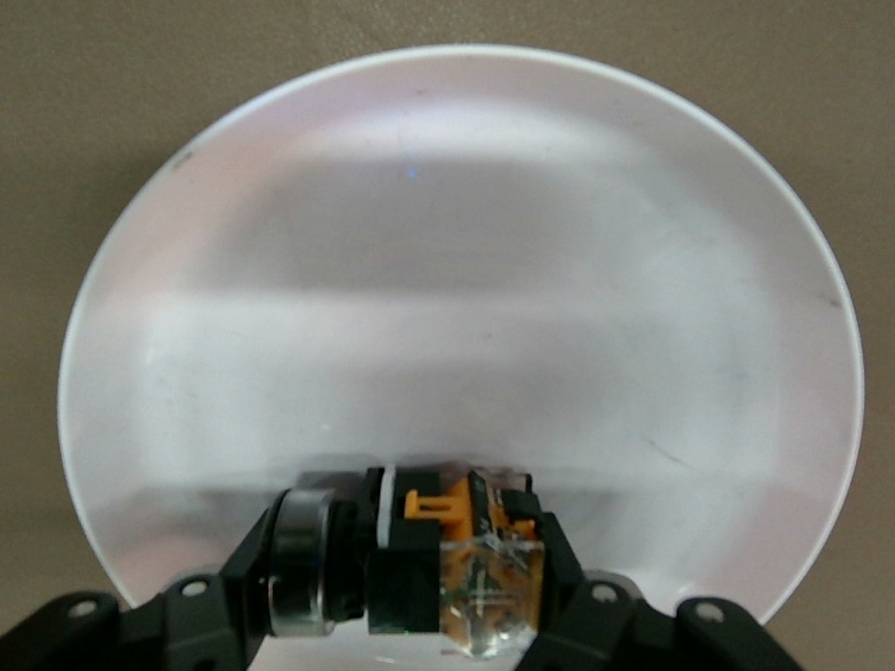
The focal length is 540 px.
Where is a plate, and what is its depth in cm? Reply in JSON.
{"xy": [473, 255], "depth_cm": 12.7}
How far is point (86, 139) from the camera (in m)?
0.118
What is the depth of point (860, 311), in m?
0.136
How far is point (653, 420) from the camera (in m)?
0.143
